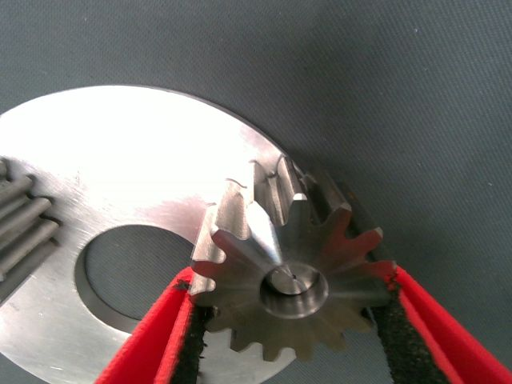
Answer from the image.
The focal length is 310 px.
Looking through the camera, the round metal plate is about 0.09 m away.
